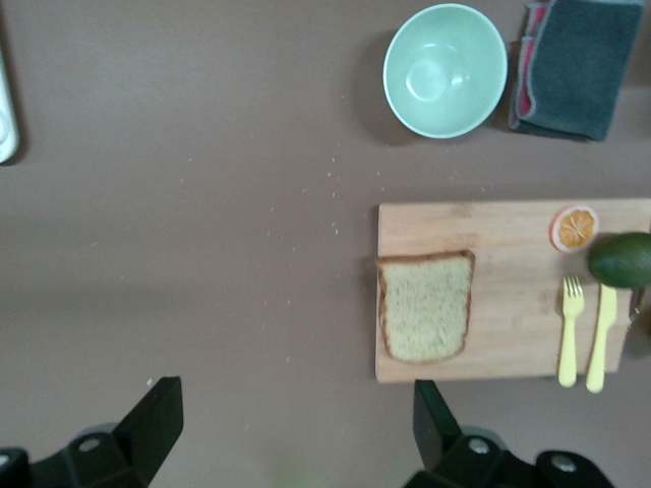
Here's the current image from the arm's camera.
So how far is pixel (446,277) from pixel (591,328) in inches? Number only.
8.7
What's the camera's distance to pixel (446,277) in inches? Number only.
18.0
Measure how far pixel (110,375) and pixel (338,305) are from each other. Report lengths in inches. Number only.
12.5
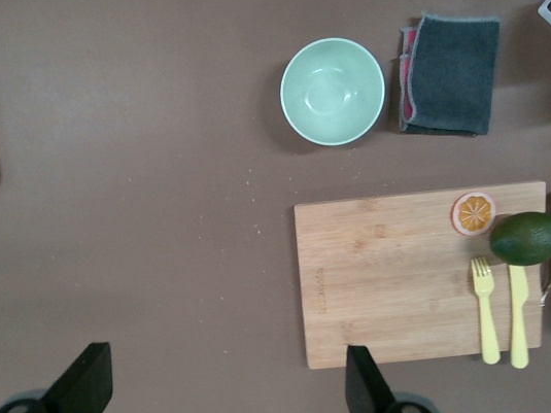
So how far is pixel (507,380) from pixel (518,182) in inches? Number only.
11.5
What's the camera's distance to pixel (478,152) in inches? Number only.
20.8
Measure how far pixel (57,180) and pixel (549,233) are from each other. Report lengths in inches. Number only.
24.3
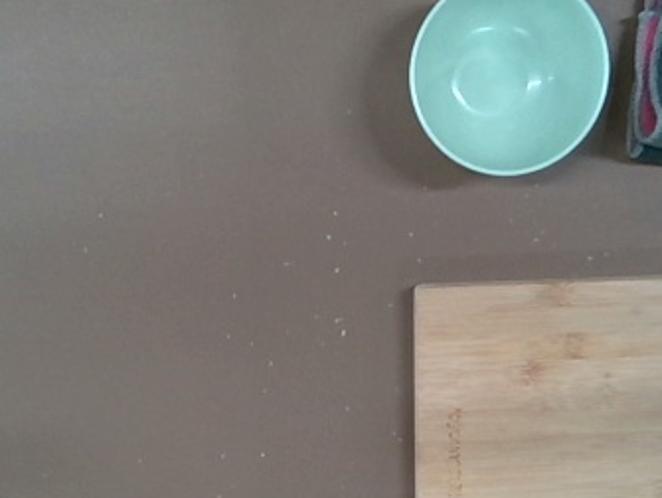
So how far is pixel (319,155) from pixel (259,412) in inches? Number only.
7.3
What's the camera's distance to pixel (449,406) in inches? Number only.
20.8
Measure how far pixel (165,455) and pixel (597,408) are from each other. Report lengths in inches. Number only.
12.3
